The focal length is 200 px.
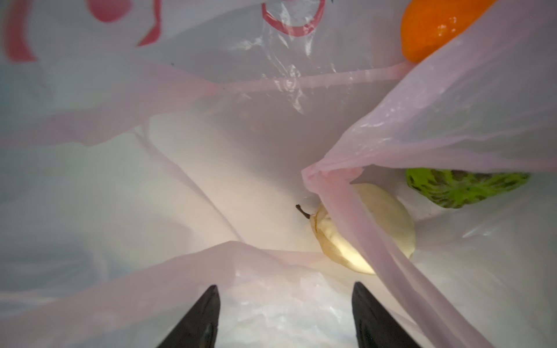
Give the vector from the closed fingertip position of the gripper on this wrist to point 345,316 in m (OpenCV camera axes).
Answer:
(0.071, 0.091, 0.124)

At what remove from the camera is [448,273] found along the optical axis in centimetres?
18.5

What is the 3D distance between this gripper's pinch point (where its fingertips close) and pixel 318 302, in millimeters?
160

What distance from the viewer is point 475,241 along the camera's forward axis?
17.7cm

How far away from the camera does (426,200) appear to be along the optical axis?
0.612 feet

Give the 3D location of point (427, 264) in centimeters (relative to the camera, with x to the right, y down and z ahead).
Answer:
(14.0, 7.5, 19.0)

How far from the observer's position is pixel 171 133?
27.7 cm

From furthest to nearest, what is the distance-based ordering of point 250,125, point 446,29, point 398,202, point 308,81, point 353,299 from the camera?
point 250,125 > point 308,81 > point 398,202 > point 446,29 > point 353,299

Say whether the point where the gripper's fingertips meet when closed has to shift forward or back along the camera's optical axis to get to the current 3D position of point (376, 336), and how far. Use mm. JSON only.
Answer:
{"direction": "back", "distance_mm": 26}

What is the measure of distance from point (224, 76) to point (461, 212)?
0.285 metres

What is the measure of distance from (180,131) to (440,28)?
28.6 centimetres

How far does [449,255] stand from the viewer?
0.604 ft

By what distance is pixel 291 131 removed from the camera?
22.1 cm

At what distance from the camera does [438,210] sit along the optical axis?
18.4 centimetres

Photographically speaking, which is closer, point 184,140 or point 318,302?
point 318,302

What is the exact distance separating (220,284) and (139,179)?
0.194 m

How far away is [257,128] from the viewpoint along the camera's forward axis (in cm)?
23.5

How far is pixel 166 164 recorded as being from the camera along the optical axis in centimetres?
28.3

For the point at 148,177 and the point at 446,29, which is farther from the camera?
the point at 148,177

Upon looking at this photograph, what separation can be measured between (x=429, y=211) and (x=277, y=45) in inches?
8.81

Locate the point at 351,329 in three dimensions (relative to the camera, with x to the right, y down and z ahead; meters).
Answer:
(0.076, 0.153, 0.217)

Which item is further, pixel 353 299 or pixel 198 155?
pixel 198 155

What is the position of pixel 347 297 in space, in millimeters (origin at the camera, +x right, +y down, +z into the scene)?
(71, 119, 215)

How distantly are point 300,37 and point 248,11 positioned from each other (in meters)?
0.071

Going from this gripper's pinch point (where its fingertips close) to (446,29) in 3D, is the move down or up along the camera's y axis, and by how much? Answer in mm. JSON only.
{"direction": "up", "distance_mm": 148}

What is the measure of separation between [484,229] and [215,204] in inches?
11.18

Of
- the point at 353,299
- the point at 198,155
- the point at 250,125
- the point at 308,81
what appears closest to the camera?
the point at 353,299
